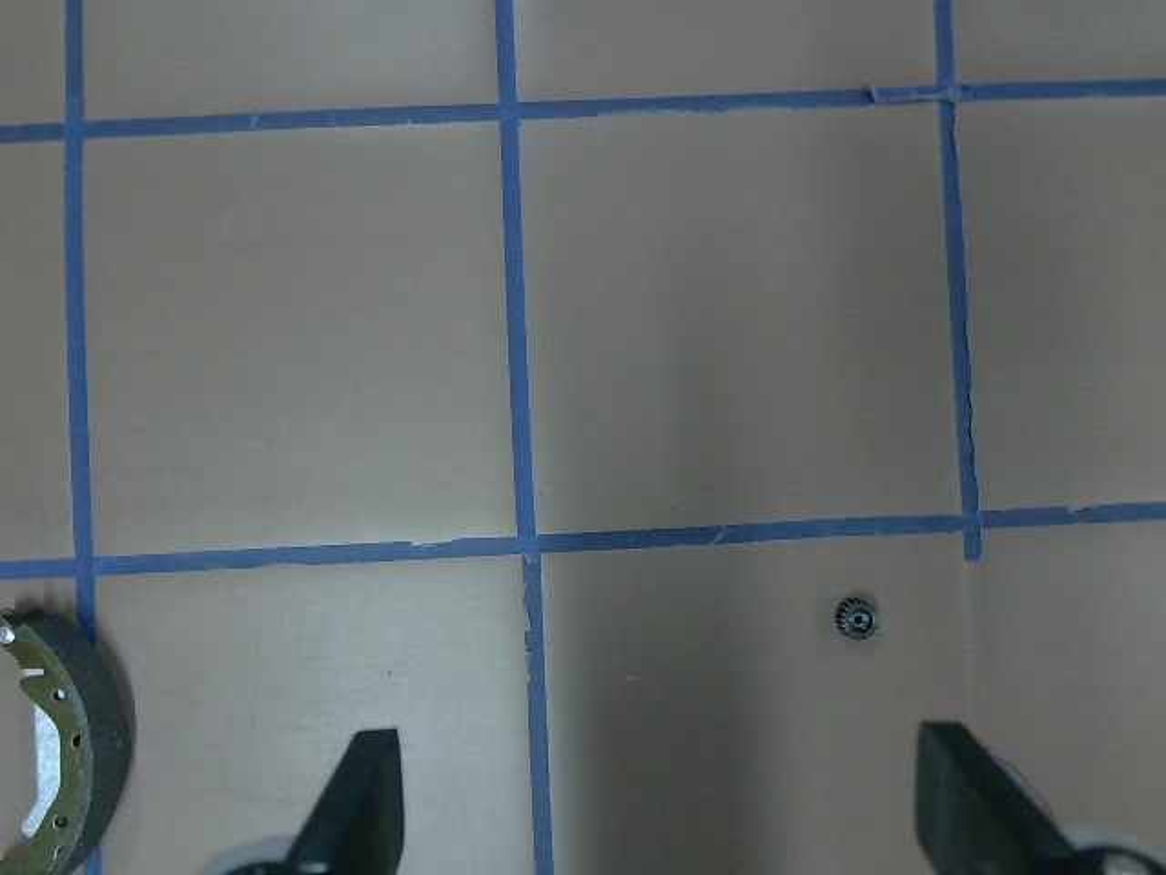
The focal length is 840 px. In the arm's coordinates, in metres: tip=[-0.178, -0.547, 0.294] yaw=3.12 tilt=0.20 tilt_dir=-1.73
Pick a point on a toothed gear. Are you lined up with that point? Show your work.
Toothed gear: pixel (857, 618)
Going straight down, the gripper lands at: (601, 593)
Gap right in the image ~ 0.139 m
Gap up in the image ~ -0.016 m
Image right, in the arm's axes = (cos(yaw), sin(yaw)) = (cos(3.12), sin(3.12)) = (-1.000, 0.022)
Image up, in the arm's axes = (-sin(yaw), cos(yaw)) = (-0.022, -1.000)
Move = gap right * image right + gap up * image up = 0.139 * (-1.000, 0.022) + (-0.016) * (-0.022, -1.000) = (-0.139, 0.019) m
Goal = tip + move = (-0.178, -0.547) + (-0.139, 0.019) = (-0.317, -0.528) m
Distance to move = sqrt((-0.139)**2 + 0.019**2) = 0.140 m
Lined up (within 0.02 m)? 0.140 >= 0.02, so no
